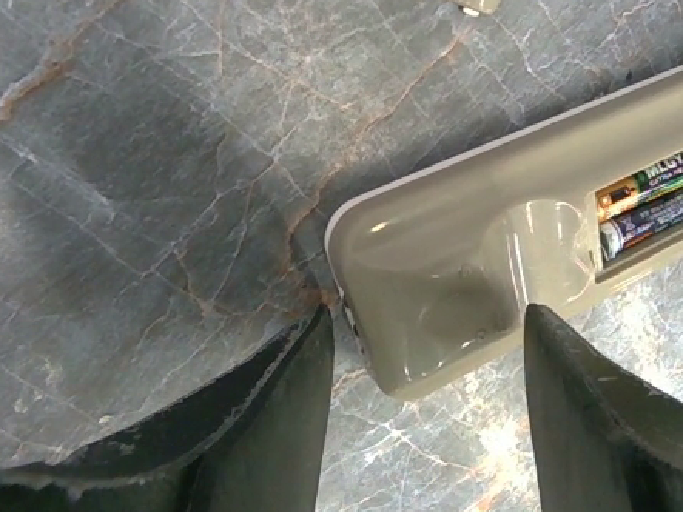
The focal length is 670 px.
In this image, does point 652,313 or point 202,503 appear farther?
point 652,313

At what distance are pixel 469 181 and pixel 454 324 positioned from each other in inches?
1.21

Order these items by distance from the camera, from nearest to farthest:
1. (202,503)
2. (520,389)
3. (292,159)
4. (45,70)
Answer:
(202,503) → (45,70) → (292,159) → (520,389)

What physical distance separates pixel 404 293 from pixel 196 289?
4.3 cm

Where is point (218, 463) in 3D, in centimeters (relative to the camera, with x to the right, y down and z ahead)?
(-1.3, 2.2, 7.3)

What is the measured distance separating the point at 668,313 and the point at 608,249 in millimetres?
66

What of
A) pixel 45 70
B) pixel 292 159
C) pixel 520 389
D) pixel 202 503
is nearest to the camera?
pixel 202 503

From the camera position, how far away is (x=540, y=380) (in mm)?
117

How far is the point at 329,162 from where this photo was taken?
0.469 ft

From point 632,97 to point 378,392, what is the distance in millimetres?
95

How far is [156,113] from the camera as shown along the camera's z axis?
128 mm

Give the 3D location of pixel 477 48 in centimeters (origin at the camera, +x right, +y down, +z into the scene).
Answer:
(3.0, -4.6, 14.5)

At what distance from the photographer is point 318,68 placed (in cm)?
13.5

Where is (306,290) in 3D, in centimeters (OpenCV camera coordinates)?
(-0.7, 0.8, 15.2)

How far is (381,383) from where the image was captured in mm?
145

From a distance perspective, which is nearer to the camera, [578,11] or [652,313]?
[578,11]

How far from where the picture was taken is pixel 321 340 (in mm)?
131

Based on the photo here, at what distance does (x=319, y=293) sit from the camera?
154mm

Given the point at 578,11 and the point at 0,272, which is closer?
the point at 0,272

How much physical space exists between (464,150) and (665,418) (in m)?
0.09

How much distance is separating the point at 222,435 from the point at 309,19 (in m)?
0.08

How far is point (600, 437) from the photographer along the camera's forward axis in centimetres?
7.7

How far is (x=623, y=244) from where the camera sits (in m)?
0.15
